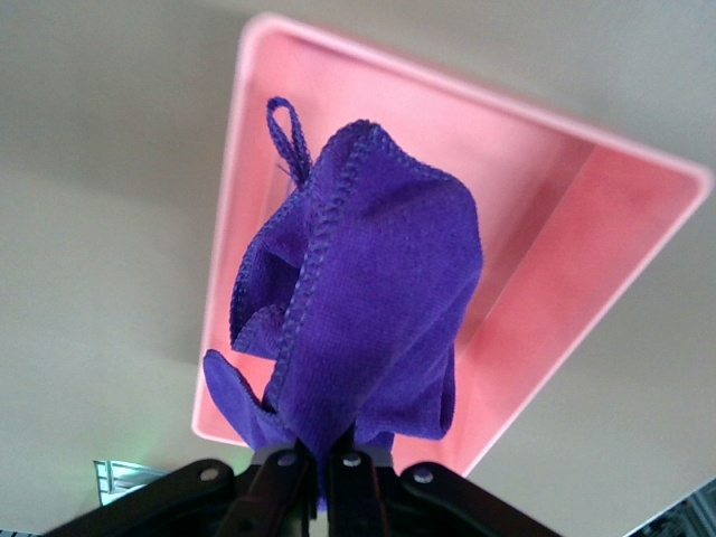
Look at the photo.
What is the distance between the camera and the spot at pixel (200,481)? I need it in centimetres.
11 cm

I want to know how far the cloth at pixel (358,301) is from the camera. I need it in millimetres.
156 mm

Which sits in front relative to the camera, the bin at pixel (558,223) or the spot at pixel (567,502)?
the bin at pixel (558,223)

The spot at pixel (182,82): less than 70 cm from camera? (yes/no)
yes

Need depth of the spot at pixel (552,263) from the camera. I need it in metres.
0.33 m

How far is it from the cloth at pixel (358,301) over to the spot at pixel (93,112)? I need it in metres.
0.27 m

